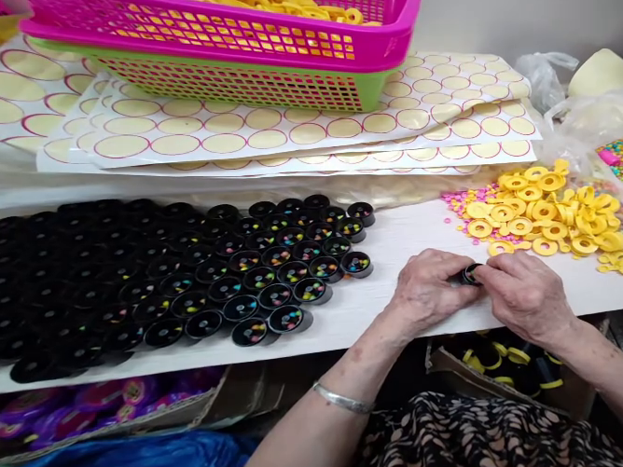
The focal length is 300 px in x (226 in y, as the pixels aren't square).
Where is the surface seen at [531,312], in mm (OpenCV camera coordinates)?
(178, 93, 215)

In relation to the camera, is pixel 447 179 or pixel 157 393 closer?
pixel 447 179

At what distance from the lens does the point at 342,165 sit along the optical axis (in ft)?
1.178

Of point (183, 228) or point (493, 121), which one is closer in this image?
point (493, 121)

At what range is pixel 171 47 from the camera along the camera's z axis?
0.314 m

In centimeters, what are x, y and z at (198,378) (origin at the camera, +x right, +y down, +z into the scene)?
(-13.4, 26.1, 54.5)

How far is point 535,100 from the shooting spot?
37.0 cm

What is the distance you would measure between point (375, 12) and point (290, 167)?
32.0 centimetres

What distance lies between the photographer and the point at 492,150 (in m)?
0.325

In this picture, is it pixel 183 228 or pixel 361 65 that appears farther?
pixel 183 228

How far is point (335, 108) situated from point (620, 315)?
0.968m

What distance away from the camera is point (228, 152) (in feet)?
1.227

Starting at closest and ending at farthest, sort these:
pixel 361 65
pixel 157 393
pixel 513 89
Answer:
pixel 361 65 → pixel 513 89 → pixel 157 393

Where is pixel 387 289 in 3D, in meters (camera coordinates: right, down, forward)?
(0.088, 0.089, 0.359)

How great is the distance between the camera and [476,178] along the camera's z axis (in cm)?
36.9

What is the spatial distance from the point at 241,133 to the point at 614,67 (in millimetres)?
639

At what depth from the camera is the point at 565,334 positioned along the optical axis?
8.38 inches

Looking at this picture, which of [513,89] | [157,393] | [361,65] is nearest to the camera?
[361,65]

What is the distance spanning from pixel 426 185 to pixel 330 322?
9.64 inches

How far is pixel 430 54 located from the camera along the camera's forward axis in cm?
40.8

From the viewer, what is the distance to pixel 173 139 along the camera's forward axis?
38.7cm

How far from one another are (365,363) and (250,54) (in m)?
0.390

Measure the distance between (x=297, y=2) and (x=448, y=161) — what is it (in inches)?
13.02
